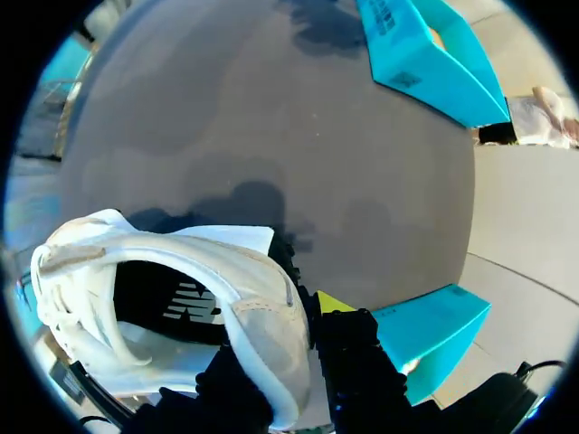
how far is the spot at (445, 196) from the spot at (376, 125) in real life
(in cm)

21.0 cm

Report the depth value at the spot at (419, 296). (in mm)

340 mm

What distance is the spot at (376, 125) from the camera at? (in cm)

25.0 cm

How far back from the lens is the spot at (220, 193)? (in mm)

224 mm

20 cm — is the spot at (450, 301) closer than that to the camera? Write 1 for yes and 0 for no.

0

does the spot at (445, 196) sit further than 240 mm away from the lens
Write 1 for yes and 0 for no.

1

